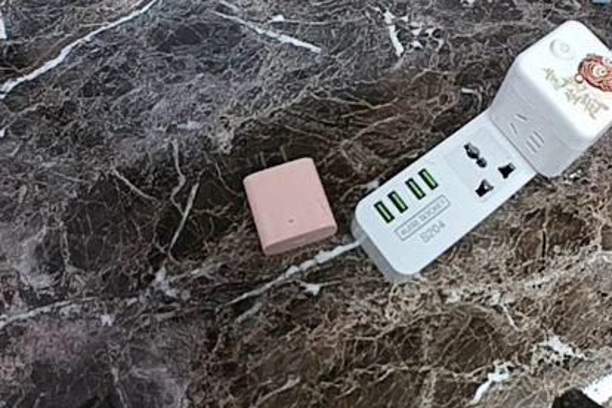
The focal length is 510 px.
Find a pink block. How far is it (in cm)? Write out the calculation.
Location: (291, 212)
Edge pixels: (252, 217), (324, 195)
Size in the image = sqrt((324 - 252)^2 + (217 - 195)^2) = 75 px
Real size ≈ 4.1 cm
Distance = focal length * real size / size in the image = 510 * 4.1 / 75 = 27.9 cm
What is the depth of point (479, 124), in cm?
28.8
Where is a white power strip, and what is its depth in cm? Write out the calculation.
Location: (433, 204)
Edge pixels: (412, 162), (466, 232)
Size in the image = sqrt((466 - 412)^2 + (232 - 162)^2) = 88 px
Real size ≈ 4.9 cm
Distance = focal length * real size / size in the image = 510 * 4.9 / 88 = 28.4 cm
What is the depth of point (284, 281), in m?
0.28
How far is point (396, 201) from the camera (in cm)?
27.1
